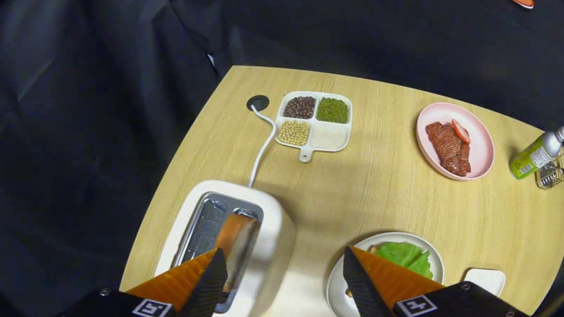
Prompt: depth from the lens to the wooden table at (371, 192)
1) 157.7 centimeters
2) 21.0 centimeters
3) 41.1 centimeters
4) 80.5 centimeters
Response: 3)

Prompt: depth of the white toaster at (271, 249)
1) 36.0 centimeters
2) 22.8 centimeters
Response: 2)

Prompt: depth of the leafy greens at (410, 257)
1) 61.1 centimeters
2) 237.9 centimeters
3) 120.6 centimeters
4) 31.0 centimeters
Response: 4)

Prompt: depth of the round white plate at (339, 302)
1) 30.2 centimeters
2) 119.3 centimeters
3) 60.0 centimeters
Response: 1)

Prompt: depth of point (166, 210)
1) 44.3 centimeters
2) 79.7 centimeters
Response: 1)

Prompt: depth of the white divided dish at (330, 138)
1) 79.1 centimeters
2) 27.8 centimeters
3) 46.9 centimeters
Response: 3)

